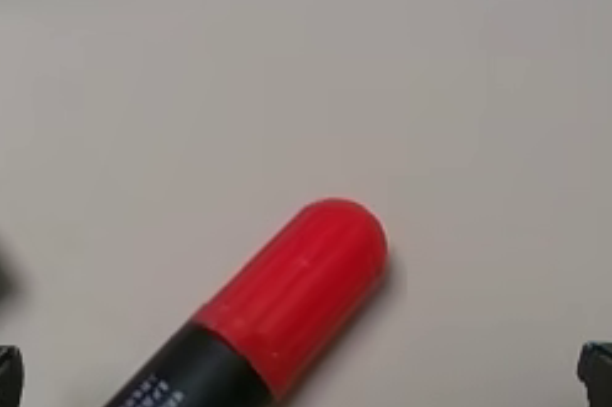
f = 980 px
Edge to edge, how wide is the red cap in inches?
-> 0.7 inches
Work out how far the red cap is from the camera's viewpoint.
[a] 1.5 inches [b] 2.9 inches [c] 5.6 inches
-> c
